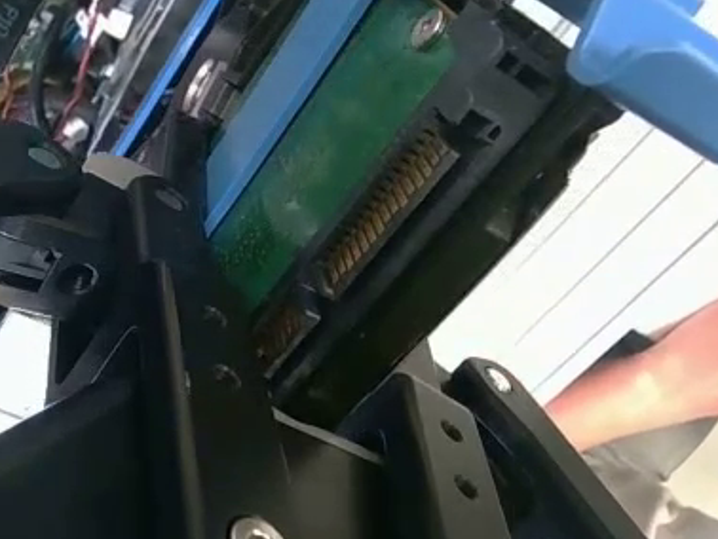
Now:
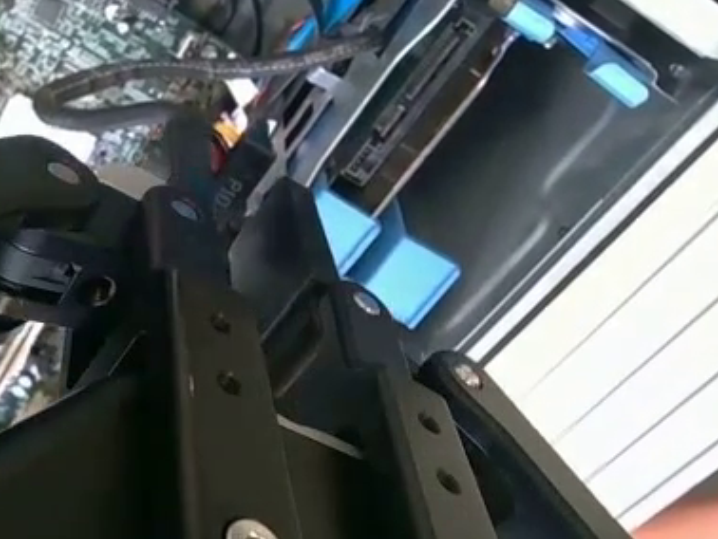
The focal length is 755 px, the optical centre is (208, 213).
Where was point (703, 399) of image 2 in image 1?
[574, 295]
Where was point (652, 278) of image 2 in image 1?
hidden
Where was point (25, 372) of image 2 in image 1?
out of view
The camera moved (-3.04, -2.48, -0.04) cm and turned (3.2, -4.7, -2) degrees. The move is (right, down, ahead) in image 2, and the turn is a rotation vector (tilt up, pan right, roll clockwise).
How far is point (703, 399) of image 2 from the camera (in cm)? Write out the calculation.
Match in image 1: (574, 295)
Lens distortion: too large to triangulate
Depth ~ 42.4 cm
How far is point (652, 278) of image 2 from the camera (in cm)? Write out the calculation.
Match in image 1: hidden, so can't triangulate
Depth ~ 39.0 cm
